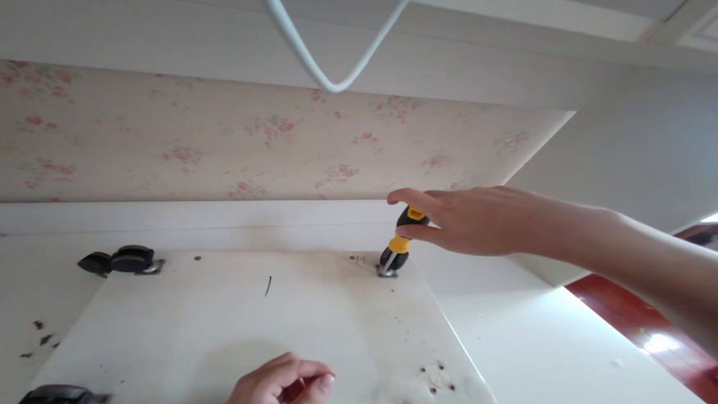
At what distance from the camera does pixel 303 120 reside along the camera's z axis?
0.461 meters

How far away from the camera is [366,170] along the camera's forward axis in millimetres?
616

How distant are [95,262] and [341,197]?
1.790 ft

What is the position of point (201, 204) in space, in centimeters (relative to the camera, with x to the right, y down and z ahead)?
(-36.6, 0.8, 53.5)

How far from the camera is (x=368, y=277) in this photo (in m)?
0.425

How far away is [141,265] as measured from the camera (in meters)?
0.310

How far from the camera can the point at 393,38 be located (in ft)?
1.242

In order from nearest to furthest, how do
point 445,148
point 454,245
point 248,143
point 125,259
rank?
1. point 454,245
2. point 125,259
3. point 248,143
4. point 445,148

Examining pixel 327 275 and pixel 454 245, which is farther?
pixel 327 275

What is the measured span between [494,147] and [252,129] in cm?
57.3

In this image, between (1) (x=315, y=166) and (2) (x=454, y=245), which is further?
(1) (x=315, y=166)

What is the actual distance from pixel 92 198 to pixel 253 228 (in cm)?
35.2

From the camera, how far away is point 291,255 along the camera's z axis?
43.4 centimetres

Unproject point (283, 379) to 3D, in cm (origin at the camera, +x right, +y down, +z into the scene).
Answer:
(-6.7, 21.0, 21.0)

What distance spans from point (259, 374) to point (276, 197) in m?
0.459

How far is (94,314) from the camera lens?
0.264 meters

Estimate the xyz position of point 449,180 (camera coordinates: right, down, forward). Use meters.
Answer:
(0.241, -0.075, 0.754)

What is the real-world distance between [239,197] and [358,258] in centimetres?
33.4

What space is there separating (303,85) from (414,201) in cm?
31.8

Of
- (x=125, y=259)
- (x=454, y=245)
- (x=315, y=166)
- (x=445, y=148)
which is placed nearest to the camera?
(x=454, y=245)

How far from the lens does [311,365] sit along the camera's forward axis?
0.756 ft

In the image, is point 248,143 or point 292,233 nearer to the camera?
point 248,143

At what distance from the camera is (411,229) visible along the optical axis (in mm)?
277
